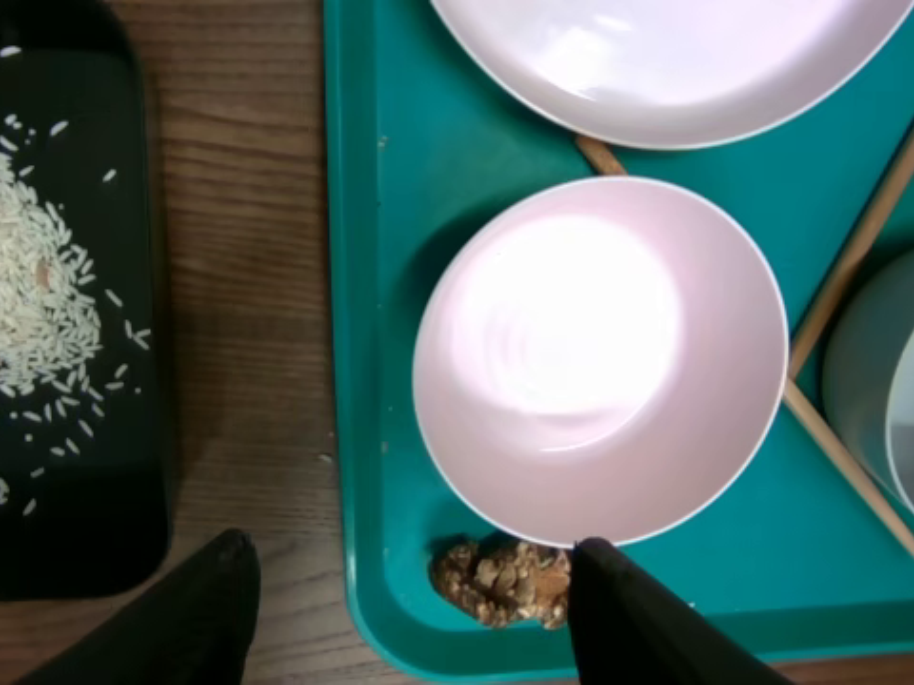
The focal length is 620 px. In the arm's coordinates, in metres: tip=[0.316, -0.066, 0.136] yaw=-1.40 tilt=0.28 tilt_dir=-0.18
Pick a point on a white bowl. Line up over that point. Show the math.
White bowl: at (598, 371)
Spot straight below the gripper: (377, 363)
Error right in the image ≈ 0.080 m
Error up in the image ≈ -0.002 m
Image right, in the arm's axes = (cos(yaw), sin(yaw)) = (cos(-1.40), sin(-1.40)) = (0.170, -0.985)
Image up, in the arm's axes = (-sin(yaw), cos(yaw)) = (0.985, 0.170)
Move = error right × image right + error up × image up = 0.080 × (0.170, -0.985) + (-0.002) × (0.985, 0.170) = (0.012, -0.079) m
Target = tip + move = (0.316, -0.066) + (0.012, -0.079) = (0.328, -0.145) m
Length of the move = √(0.012² + (-0.079)²) = 0.080 m
Lined up before the move (within 0.02 m)? 0.080 ≥ 0.02, so no
